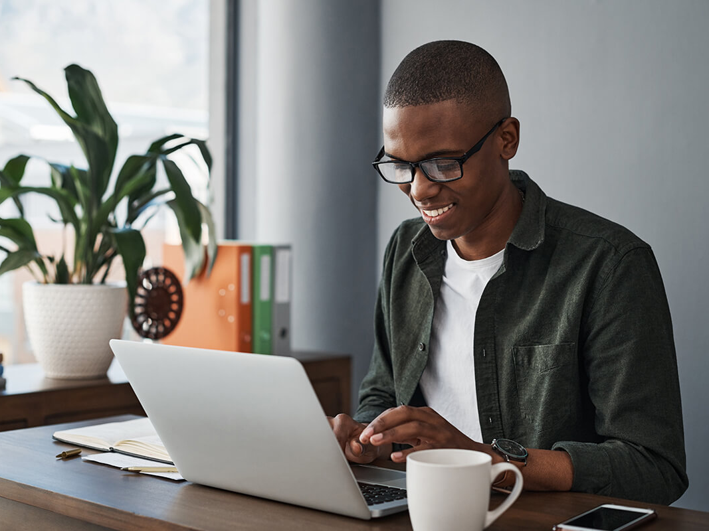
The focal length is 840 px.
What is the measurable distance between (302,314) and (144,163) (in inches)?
34.1

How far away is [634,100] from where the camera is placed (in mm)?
2160

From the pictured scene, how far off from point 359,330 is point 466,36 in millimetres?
1020

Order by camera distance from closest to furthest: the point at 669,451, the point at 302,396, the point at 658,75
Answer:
the point at 302,396 → the point at 669,451 → the point at 658,75

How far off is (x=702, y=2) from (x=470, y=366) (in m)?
1.12

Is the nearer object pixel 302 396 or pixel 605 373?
pixel 302 396

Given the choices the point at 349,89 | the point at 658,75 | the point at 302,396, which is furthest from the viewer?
the point at 349,89

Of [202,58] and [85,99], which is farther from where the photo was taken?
[202,58]

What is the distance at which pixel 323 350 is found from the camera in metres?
2.85

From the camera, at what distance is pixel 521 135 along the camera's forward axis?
7.87ft

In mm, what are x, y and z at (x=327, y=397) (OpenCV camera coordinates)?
(-82, 409, 2613)

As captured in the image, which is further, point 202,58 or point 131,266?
point 202,58

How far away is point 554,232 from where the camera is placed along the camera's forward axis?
1.53m

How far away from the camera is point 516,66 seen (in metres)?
2.41

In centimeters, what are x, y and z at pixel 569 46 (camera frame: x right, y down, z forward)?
(58, -60, 229)

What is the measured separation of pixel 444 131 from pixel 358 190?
141 centimetres

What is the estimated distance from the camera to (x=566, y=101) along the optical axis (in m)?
2.30

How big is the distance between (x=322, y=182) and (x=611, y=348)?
1603 mm

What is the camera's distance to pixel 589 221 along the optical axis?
1510 millimetres

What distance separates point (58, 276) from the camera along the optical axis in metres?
2.22

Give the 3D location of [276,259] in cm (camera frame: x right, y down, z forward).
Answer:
(-24, -2, 263)

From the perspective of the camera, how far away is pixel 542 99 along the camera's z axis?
2350 mm

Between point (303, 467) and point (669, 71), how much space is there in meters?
1.55
